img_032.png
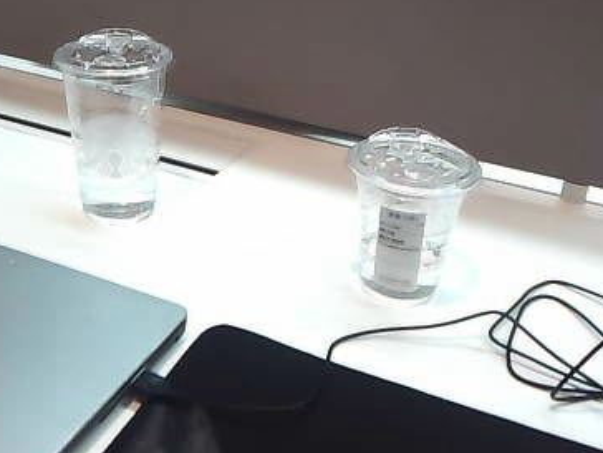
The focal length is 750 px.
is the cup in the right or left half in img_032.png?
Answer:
right
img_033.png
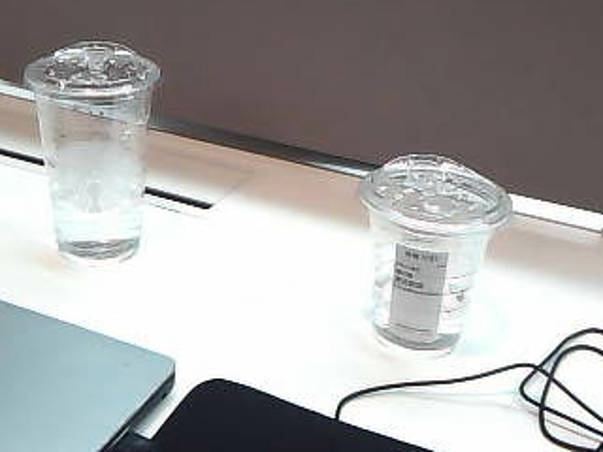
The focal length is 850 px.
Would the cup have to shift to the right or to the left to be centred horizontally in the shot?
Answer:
left
